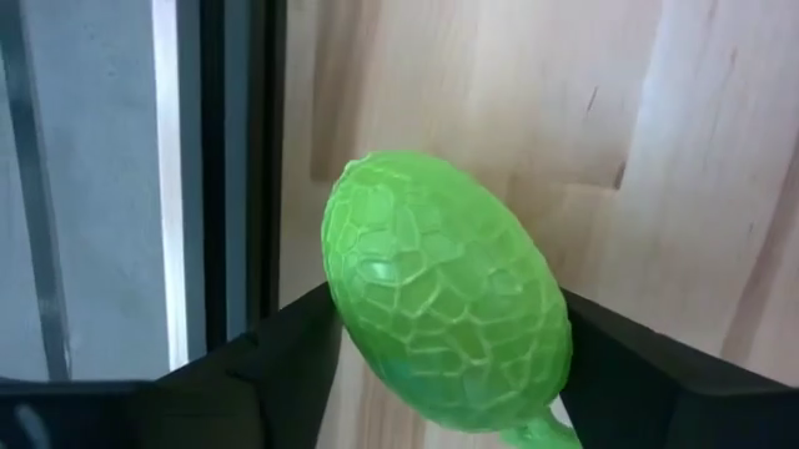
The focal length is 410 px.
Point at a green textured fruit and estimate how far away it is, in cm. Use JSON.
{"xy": [446, 293], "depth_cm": 7.6}
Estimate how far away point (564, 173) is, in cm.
11.1
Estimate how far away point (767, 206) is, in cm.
10.5
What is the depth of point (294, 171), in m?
0.124
